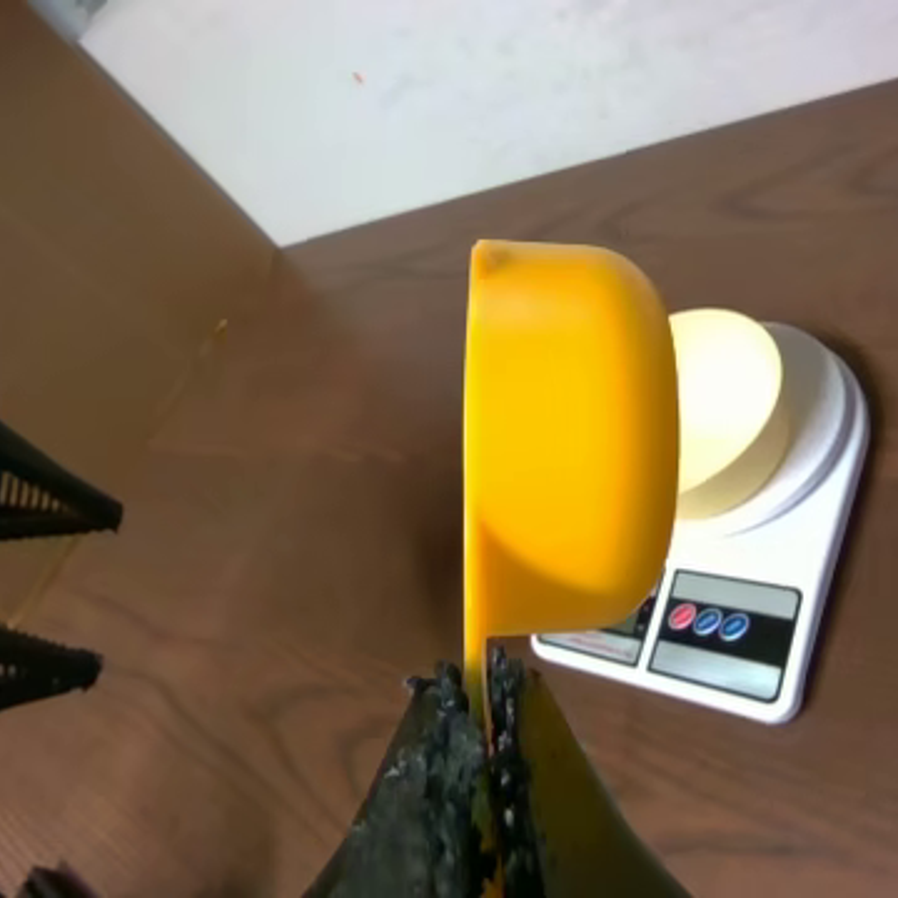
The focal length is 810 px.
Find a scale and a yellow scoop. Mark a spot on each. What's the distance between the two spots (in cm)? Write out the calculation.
Scale: at (712, 647), depth ≈ 39.2 cm
Yellow scoop: at (569, 427), depth ≈ 9.8 cm
Gap in the image plane ≈ 14.9 cm
Depth gap = 39.2 − 9.8 = 29.4 cm
Straight-line distance = √(gap in the image plane² + depth gap²) = √(14.9² + 29.4²) = 33.0 cm
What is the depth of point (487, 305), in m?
0.104
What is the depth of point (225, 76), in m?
0.901
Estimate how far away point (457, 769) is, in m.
0.069
